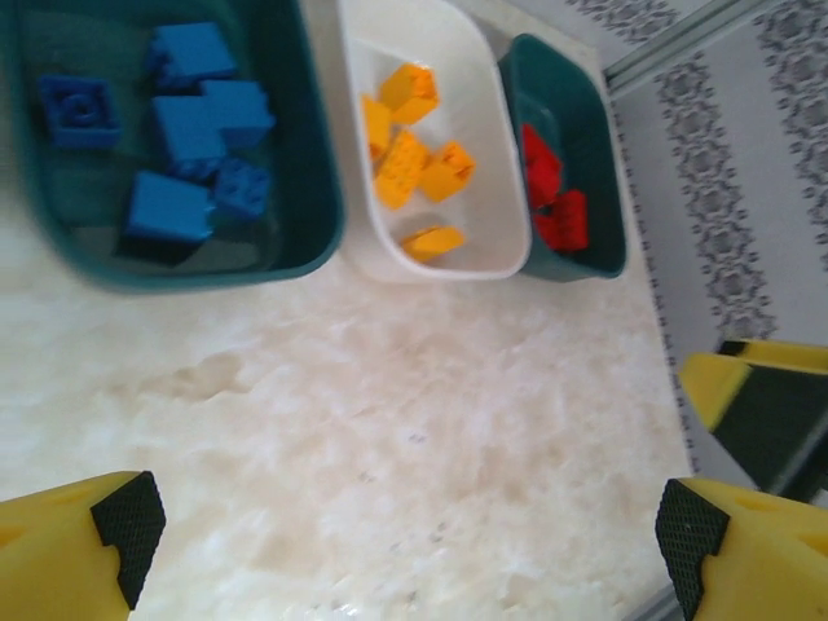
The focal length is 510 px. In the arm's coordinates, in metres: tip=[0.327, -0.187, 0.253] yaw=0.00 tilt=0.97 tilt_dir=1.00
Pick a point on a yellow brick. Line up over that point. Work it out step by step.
Yellow brick: at (409, 96)
Where the gripper would land: (133, 483)
Offset right in the picture ~ 0.149 m
Offset up in the picture ~ 0.303 m
Picture right, in the arm's axes = (cos(yaw), sin(yaw)) = (cos(0.00), sin(0.00)) = (1.000, 0.000)
Picture up, in the arm's axes = (-sin(yaw), cos(yaw)) = (0.000, 1.000)
Move = offset right * picture right + offset up * picture up = 0.149 * (1.000, 0.000) + 0.303 * (0.000, 1.000) = (0.149, 0.303) m
New position = tip + move = (0.327, -0.187) + (0.149, 0.303) = (0.476, 0.116) m
Distance to move = sqrt(0.149**2 + 0.303**2) = 0.338 m
Lined up before the move (within 0.02 m)? 0.338 >= 0.02, so no
